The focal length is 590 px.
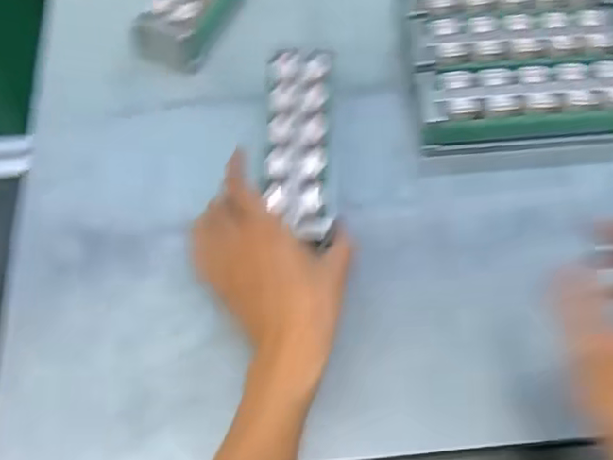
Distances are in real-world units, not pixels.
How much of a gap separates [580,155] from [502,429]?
0.810 ft

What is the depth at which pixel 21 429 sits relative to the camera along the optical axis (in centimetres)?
40.2

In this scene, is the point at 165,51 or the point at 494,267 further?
the point at 165,51

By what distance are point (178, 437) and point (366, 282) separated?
0.579ft

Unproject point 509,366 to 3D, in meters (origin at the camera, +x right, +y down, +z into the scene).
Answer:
(0.151, 0.102, 0.432)

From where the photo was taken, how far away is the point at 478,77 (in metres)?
0.510

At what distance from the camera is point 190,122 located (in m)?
0.536

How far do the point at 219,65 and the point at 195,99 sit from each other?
0.046 meters

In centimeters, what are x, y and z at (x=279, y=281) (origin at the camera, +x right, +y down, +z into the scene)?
(-1.8, 3.5, 39.8)

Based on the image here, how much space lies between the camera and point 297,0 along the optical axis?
0.624 m

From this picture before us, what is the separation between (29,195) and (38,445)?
8.14 inches

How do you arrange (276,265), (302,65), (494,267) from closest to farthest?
(276,265), (494,267), (302,65)

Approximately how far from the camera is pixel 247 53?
1.907 feet

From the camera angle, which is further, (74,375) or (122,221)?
(122,221)

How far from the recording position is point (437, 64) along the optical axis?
0.519 metres

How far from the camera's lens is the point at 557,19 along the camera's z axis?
0.537 m

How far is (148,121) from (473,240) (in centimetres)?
29.7

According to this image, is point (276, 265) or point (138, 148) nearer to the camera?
point (276, 265)

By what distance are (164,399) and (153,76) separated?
293mm

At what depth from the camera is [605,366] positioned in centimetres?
32.7

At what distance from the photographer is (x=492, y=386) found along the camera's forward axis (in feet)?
1.389

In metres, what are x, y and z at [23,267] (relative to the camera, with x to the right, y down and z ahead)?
(-0.222, 0.030, 0.468)

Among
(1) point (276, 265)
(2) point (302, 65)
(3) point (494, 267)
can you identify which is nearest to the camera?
(1) point (276, 265)
